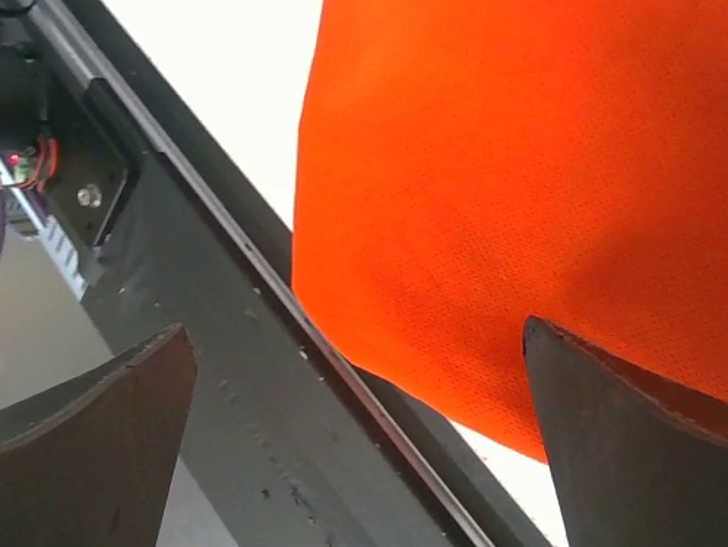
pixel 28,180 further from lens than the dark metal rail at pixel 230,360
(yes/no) yes
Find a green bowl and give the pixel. not in this picture
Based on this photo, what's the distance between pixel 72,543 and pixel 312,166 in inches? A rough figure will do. 6
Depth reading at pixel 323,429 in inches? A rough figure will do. 11
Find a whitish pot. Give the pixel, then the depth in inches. not in this picture
